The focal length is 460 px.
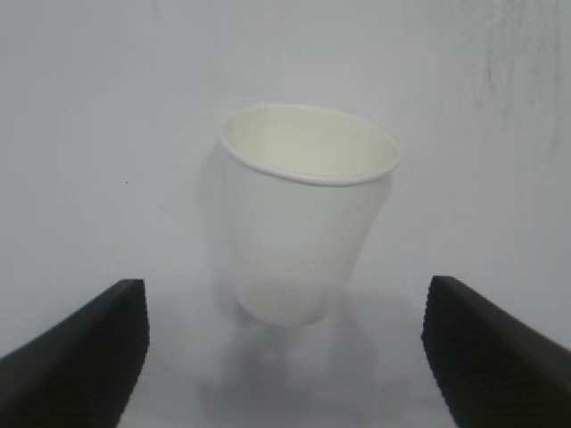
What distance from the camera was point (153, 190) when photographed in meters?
0.27

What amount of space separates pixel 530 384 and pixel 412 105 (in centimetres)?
18.4

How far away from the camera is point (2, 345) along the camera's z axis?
340mm

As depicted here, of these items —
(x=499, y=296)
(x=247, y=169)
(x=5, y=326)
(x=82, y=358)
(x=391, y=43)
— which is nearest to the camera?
(x=82, y=358)

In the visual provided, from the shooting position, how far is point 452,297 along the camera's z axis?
107 millimetres

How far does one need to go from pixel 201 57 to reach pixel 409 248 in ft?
0.52

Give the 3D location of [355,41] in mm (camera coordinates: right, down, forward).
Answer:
(33, -81, 235)

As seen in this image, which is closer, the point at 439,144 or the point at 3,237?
the point at 439,144

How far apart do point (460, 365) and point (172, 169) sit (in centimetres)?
19.7

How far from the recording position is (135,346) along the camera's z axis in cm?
11.3

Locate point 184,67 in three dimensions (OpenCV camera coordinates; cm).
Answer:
(-5.4, -6.8, 23.6)

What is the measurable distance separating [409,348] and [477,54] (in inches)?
7.08

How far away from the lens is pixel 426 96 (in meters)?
0.24

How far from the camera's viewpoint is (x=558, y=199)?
241mm

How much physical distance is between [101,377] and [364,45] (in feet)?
0.65

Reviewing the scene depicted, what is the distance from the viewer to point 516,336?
0.292 feet

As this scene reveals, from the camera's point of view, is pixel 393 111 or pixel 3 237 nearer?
pixel 393 111

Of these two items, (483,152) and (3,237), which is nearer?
(483,152)

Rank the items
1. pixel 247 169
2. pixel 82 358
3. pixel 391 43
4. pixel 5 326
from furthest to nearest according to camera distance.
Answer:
pixel 5 326 > pixel 391 43 > pixel 247 169 > pixel 82 358

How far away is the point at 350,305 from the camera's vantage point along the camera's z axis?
0.953ft

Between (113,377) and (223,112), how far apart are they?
0.539 feet

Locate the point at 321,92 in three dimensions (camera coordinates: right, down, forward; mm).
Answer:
(16, -59, 247)

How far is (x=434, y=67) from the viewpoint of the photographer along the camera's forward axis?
0.23 m
